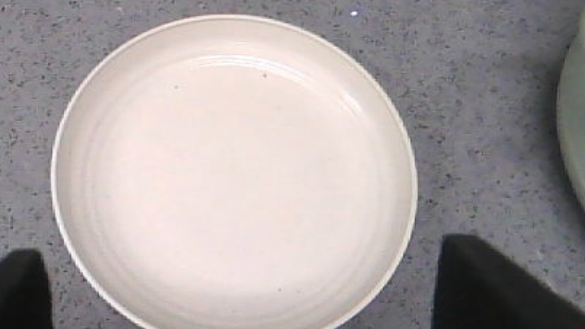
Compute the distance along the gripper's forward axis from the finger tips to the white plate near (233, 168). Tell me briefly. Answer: I'd say 26.2 cm.
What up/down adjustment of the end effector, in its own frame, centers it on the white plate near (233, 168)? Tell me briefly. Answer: The gripper should go 10.7 cm down.
